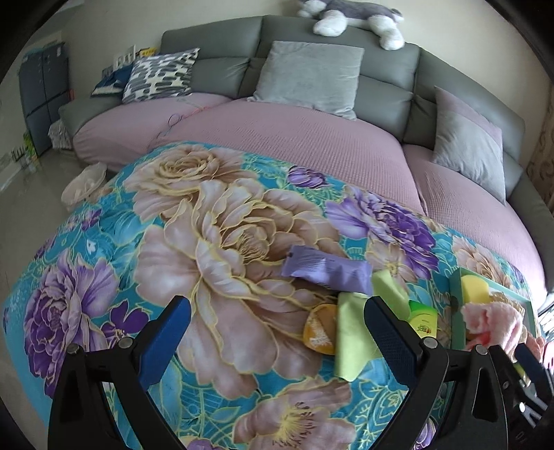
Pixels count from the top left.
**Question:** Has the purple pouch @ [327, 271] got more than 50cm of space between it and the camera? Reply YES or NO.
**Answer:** NO.

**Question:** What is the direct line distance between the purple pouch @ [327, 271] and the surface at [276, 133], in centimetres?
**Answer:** 40.1

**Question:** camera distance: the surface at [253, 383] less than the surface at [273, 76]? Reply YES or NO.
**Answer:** YES.

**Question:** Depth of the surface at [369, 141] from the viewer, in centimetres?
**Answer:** 52.8

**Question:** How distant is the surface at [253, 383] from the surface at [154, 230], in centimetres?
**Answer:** 21.7

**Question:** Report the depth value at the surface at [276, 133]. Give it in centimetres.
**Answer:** 48.0

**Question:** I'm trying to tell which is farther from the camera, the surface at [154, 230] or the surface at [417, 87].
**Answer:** surface at [417, 87]

